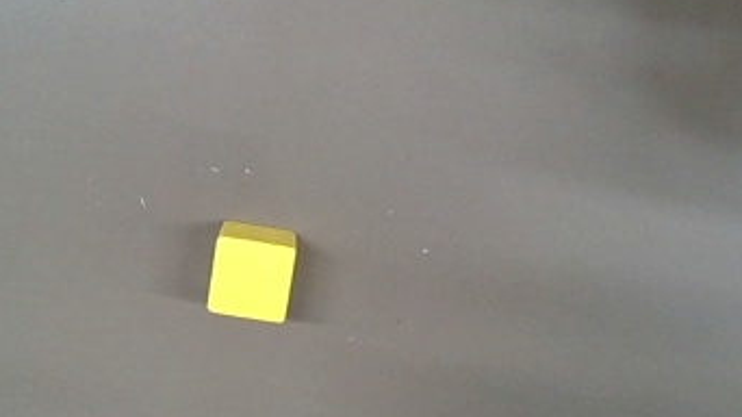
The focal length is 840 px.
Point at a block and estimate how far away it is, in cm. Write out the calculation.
Location: (252, 270)
Endpoints: (210, 266), (294, 278)
Size in the image = √((294 - 210)² + (278 - 266)²) = 85 px
Actual size ≈ 5.3 cm
Depth = focal length · actual size / size in the image = 840 · 5.3 / 85 = 52.4 cm
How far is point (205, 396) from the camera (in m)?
0.59
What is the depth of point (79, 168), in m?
0.57
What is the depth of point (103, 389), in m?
0.59
